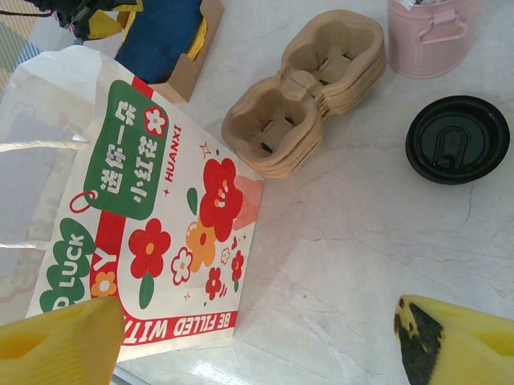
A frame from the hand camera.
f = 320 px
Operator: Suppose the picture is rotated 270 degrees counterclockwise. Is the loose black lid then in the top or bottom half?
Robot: bottom
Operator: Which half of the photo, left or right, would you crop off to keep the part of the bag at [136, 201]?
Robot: right
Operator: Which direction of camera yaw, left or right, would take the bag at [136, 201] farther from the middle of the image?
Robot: right
